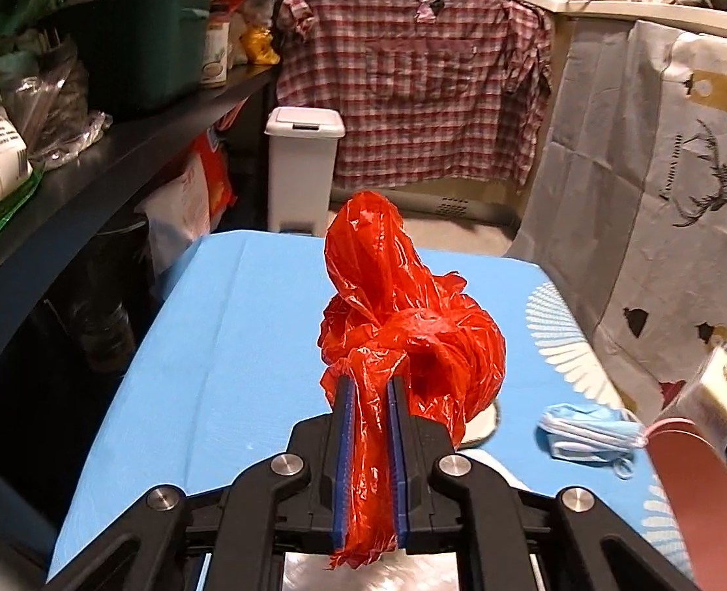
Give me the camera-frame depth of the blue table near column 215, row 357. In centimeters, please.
32.9 cm.
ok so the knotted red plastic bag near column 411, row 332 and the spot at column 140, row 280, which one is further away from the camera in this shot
The spot at column 140, row 280.
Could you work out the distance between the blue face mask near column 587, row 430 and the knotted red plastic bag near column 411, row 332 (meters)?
0.242 m.
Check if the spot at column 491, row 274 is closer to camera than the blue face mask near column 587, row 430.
No.
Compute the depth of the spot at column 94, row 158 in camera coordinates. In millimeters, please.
274 mm.
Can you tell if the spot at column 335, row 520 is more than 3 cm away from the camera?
Yes.
